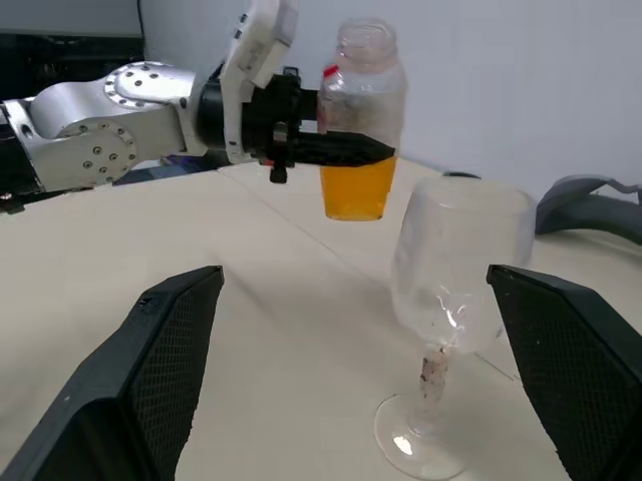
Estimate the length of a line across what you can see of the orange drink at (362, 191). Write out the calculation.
Actual span ≈ 5.4 cm
Endpoints: (323, 197), (390, 187)
Span in the image = sqrt((390 - 323)^2 + (197 - 187)^2) = 68 px
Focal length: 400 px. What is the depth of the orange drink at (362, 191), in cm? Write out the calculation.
Depth = focal length * actual span / span in the image = 400 * 5.4 / 68 = 31.8 cm
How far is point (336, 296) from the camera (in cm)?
40.0
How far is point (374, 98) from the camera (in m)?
0.256
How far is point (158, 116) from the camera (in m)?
0.272
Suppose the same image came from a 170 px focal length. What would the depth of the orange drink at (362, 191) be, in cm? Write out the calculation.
Depth = focal length * actual span / span in the image = 170 * 5.4 / 68 = 13.5 cm
